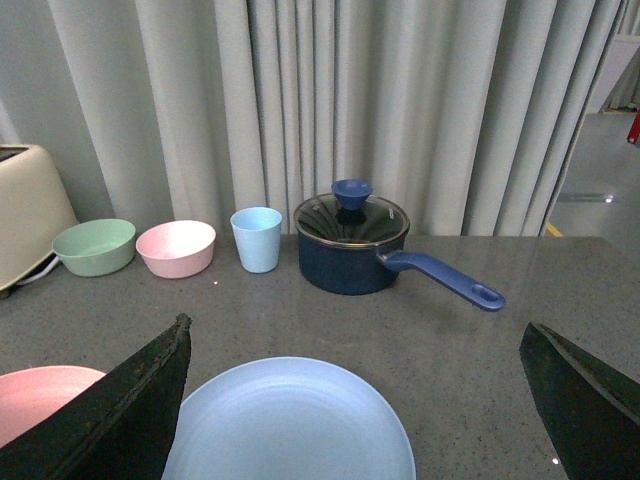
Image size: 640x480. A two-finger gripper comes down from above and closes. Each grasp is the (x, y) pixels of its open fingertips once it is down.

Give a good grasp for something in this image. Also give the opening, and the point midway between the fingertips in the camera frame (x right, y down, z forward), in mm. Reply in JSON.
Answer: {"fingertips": [[228, 244], [284, 244]], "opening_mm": 85, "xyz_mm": [-96, 0, 600]}

